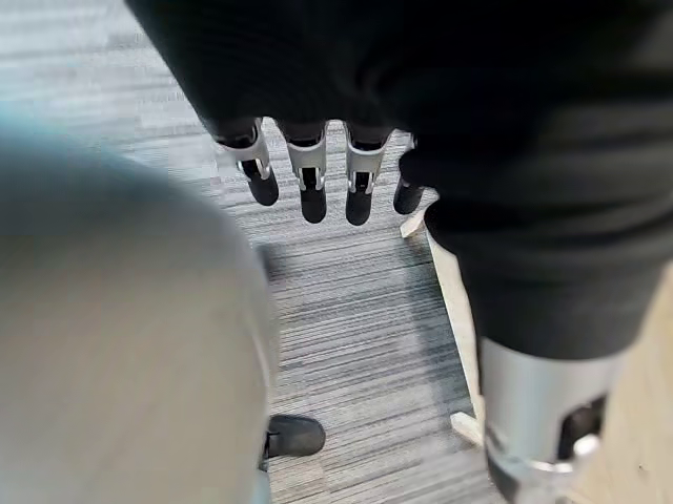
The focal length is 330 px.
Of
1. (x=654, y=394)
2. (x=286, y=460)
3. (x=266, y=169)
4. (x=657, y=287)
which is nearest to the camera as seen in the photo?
(x=657, y=287)

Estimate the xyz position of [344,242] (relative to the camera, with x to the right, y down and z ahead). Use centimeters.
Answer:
(0.1, -5.6, 61.5)

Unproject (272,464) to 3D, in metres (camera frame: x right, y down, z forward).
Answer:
(-0.115, 0.315, 0.536)

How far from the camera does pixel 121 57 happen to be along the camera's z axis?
570mm

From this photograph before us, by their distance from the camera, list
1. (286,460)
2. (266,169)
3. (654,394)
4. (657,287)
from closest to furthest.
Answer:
1. (657,287)
2. (266,169)
3. (654,394)
4. (286,460)

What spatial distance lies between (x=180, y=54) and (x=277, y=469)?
60.2 centimetres

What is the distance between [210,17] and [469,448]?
71.3 centimetres

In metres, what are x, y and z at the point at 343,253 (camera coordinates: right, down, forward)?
(-0.001, -0.034, 0.612)

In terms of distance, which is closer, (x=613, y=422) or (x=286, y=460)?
(x=613, y=422)

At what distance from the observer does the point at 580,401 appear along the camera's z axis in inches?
2.35

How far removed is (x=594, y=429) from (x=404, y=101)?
7.0 centimetres

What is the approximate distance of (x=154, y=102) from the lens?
572 millimetres

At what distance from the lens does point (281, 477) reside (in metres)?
0.537

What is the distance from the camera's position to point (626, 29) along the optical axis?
38 mm

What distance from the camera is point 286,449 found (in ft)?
1.723

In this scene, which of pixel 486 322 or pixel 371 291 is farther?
pixel 371 291

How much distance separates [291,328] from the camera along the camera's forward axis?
0.572m

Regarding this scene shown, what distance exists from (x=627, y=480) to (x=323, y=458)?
0.408 m

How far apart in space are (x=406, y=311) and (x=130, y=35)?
701 millimetres

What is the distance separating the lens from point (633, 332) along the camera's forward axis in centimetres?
5.5

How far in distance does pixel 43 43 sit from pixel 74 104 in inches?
4.93

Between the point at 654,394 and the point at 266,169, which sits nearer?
the point at 266,169

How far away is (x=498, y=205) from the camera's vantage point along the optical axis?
0.180 feet
